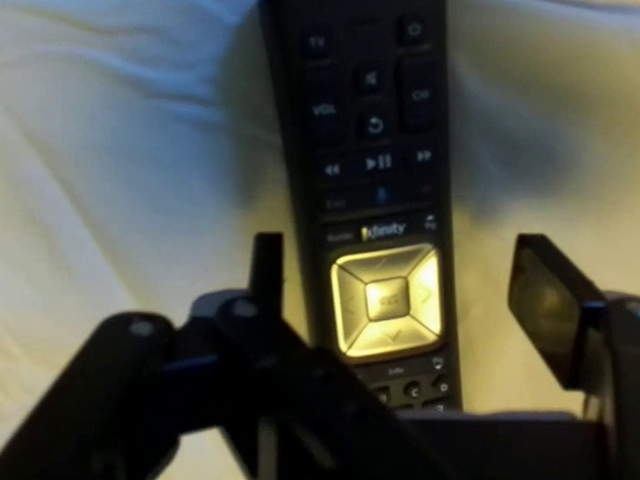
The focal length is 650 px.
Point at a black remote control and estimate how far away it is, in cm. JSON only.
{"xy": [352, 25], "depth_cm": 15.7}
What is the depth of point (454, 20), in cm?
17.4
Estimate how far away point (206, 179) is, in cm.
19.4
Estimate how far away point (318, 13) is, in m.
0.156
